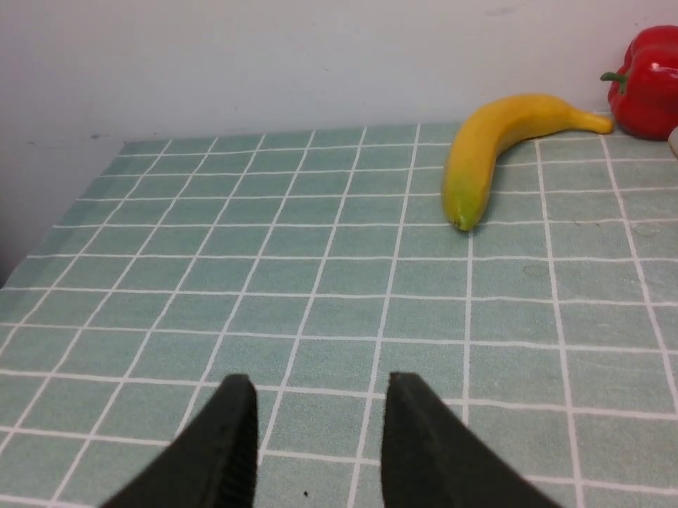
**Question:** Say the depth of point (530, 380). Tell me briefly.
**Answer:** Close to 31.7 centimeters.

**Question:** Tell me the distance from the viewpoint to point (260, 29). Tell me briefly.
**Answer:** 52.3 centimeters, roughly.

**Question:** What distance separates point (131, 68) from the camera? Tell me briefly.
**Answer:** 55.8 centimeters from the camera.

